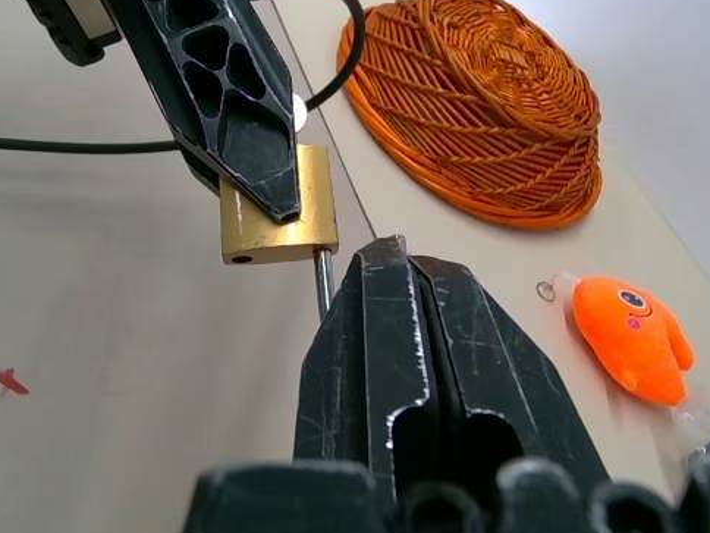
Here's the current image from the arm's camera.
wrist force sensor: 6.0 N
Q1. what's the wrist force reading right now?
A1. 6.0 N

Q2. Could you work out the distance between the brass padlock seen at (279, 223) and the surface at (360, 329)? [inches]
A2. 1.7 inches

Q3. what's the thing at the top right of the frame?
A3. an orange-brown woven wicker item

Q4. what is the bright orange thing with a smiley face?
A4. It's a small plush toy with a metal ring attached, like a keychain.

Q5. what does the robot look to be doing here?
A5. Two grippers are handling an opened brass padlock, one holding its body and the other at its shackle.

